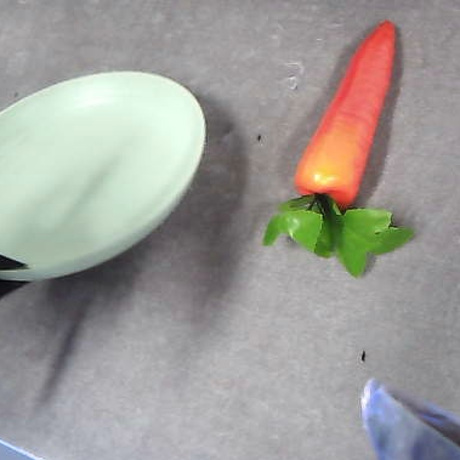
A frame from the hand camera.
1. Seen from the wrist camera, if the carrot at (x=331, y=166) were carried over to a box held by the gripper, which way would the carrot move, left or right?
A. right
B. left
B. left
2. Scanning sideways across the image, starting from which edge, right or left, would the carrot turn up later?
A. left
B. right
A. left
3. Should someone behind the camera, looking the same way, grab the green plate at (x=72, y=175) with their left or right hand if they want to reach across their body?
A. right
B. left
A. right
